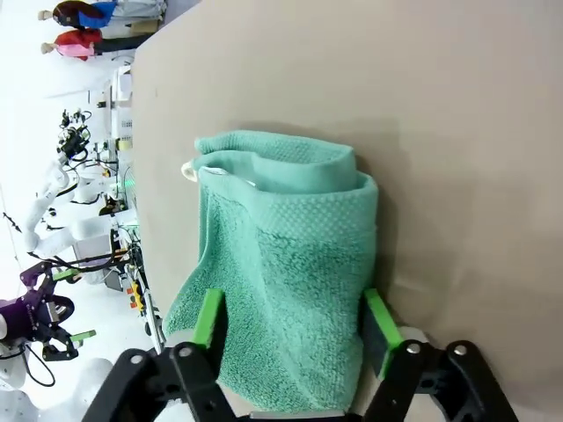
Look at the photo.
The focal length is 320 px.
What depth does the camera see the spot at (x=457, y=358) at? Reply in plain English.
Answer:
The spot at (x=457, y=358) appears at a camera distance of 86 millimetres.
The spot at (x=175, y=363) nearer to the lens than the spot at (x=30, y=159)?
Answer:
yes
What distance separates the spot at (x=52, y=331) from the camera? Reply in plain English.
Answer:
The distance between the lens and the spot at (x=52, y=331) is 366 millimetres.
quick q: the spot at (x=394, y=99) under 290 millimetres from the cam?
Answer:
yes
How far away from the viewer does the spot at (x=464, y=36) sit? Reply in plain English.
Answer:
In this image, the depth of the spot at (x=464, y=36) is roughly 89 millimetres.
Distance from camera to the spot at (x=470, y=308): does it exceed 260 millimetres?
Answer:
no
